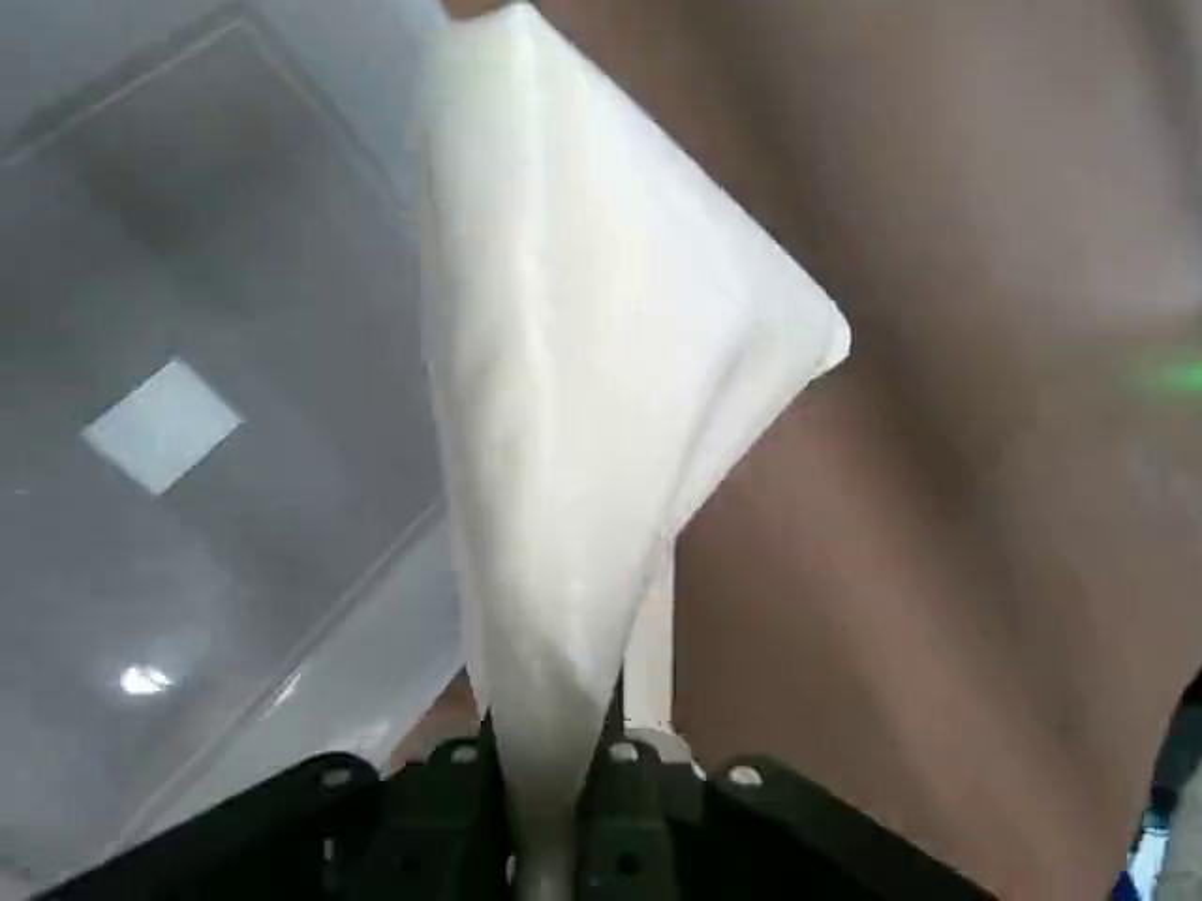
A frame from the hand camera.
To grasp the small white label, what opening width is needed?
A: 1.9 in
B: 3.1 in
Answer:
A
